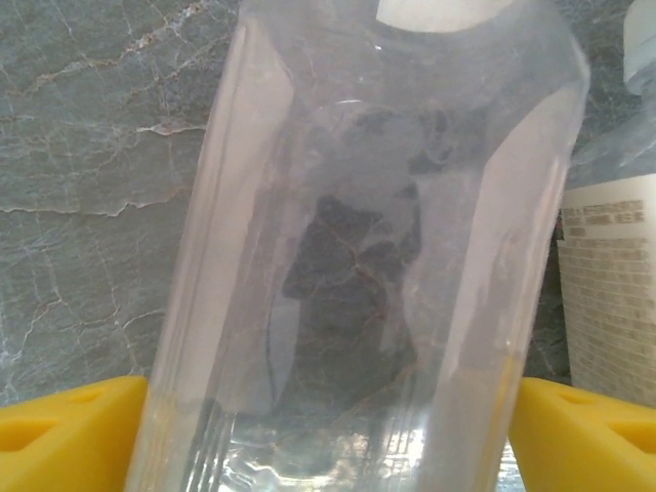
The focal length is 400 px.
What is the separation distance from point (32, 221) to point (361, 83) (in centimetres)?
10.4

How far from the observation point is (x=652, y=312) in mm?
76

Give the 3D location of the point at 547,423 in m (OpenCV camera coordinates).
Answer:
(0.044, 0.034, 0.078)

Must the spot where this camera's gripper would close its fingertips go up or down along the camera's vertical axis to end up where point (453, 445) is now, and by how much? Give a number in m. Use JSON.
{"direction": "down", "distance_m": 0.023}

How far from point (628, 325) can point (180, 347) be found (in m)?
0.112

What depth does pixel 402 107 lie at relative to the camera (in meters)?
0.115

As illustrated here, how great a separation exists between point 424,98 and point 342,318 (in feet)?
0.221

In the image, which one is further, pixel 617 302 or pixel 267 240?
pixel 267 240

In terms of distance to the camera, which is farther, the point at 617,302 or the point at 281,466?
the point at 281,466

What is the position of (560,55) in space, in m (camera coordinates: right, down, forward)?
(0.068, -0.054, 0.114)

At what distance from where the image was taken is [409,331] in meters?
0.117

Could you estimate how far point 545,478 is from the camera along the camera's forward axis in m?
0.079

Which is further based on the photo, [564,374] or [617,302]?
[564,374]

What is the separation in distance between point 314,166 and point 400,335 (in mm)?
55

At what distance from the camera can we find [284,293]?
118mm

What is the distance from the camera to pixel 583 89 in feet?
0.374

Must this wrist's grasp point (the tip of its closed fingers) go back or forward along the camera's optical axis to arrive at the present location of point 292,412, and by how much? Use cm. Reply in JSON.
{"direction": "forward", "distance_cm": 2.5}

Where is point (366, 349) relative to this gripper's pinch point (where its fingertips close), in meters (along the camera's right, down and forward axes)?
(0.011, -0.005, 0.024)

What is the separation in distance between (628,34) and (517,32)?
31 mm

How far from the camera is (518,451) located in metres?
0.089

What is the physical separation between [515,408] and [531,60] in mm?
94

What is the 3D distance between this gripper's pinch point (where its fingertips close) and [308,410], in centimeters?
2.9

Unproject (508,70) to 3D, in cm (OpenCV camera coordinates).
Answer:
(5.3, -5.0, 11.4)

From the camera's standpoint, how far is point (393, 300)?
0.117 metres

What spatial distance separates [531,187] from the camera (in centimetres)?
11.3
